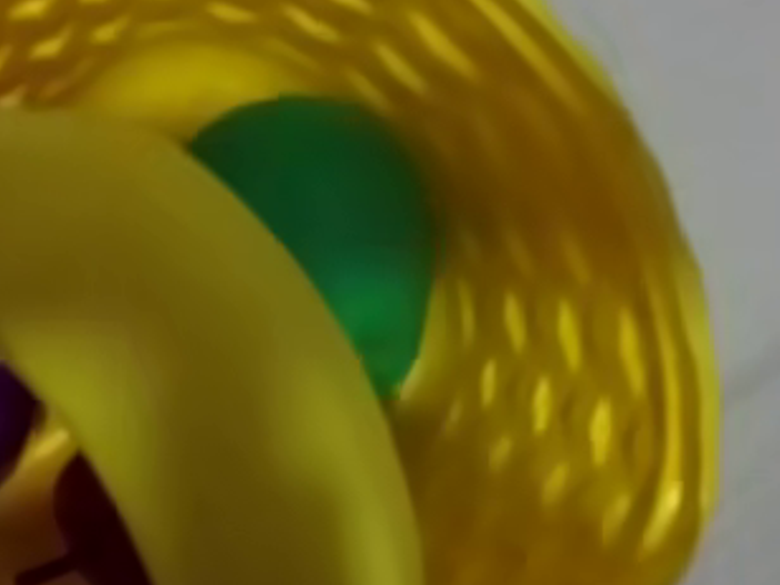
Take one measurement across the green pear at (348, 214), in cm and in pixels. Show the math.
Actual size ≈ 5.6 cm
Opposite edges: (262, 102), (426, 314)
Size in the image = sqrt((426 - 262)^2 + (314 - 102)^2) = 268 px
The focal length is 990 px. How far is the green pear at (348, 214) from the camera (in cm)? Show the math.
Depth = focal length * actual size / size in the image = 990 * 5.6 / 268 = 20.7 cm
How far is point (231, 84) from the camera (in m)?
0.203
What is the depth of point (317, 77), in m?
0.201
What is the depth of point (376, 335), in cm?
20.1
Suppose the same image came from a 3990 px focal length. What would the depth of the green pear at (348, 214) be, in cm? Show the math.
Depth = focal length * actual size / size in the image = 3990 * 5.6 / 268 = 83.4 cm
